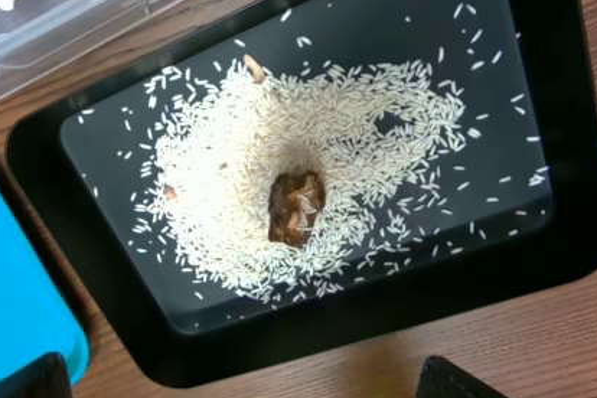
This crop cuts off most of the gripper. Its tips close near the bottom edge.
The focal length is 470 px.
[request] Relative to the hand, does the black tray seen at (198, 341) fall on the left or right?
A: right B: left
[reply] B
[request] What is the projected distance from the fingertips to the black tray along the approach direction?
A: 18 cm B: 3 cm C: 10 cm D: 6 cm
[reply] A
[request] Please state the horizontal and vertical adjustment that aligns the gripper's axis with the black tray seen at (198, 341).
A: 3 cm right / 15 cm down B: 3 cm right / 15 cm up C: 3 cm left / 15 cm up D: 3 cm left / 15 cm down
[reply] D
